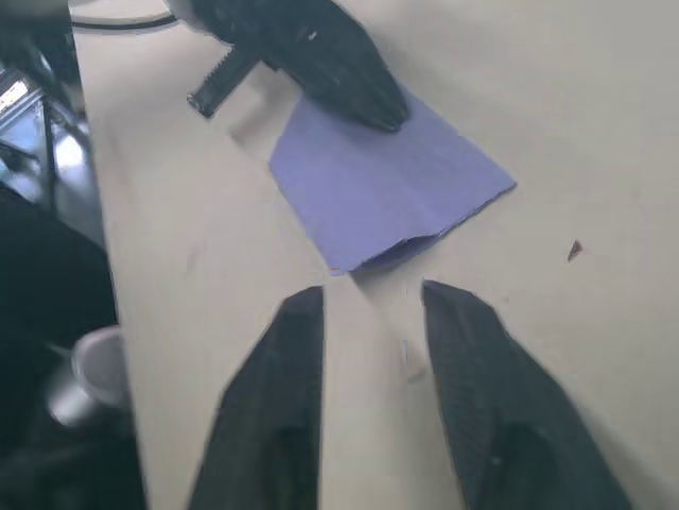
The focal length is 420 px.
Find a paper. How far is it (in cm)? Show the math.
Pixel: (373, 196)
Opposite edges: (300, 218), (440, 119)
Size in the image = √((440 − 300)² + (218 − 119)²) = 171 px
Real size ≈ 6.9 cm
Depth = focal length × real size / size in the image = 420 × 6.9 / 171 = 16.9 cm
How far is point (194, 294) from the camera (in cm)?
18.0
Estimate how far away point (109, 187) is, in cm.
24.4
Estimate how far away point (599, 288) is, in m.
0.120
